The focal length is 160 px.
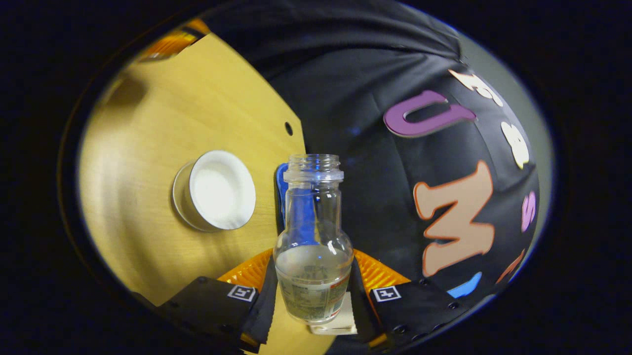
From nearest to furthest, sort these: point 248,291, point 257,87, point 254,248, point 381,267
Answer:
point 248,291, point 381,267, point 254,248, point 257,87

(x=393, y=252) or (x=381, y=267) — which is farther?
(x=393, y=252)

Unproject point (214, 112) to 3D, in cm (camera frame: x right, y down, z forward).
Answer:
(-22.7, -17.8, 26.1)

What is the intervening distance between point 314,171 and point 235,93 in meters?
0.43

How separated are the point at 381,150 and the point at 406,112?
0.22 metres

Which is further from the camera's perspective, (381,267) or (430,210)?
(430,210)

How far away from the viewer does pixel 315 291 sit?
0.10 meters

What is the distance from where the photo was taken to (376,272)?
0.10m

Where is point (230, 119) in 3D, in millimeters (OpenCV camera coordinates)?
(-206, -173, 307)

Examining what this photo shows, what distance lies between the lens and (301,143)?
676 mm

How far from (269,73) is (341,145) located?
0.67 m

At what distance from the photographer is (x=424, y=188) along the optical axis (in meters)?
0.46

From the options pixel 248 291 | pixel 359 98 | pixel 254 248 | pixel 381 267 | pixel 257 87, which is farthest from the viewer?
pixel 359 98

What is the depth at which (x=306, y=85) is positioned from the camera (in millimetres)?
626

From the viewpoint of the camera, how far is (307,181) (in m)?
0.10

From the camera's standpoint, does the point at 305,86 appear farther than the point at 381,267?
Yes

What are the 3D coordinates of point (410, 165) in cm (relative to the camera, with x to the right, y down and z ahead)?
(34.7, -7.0, 50.2)

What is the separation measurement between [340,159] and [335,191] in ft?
1.71

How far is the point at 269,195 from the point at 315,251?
302 millimetres

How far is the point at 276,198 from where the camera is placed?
39.9cm

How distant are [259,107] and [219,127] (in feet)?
0.72

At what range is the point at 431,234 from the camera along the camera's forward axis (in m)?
0.41

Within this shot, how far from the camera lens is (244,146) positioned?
332 millimetres
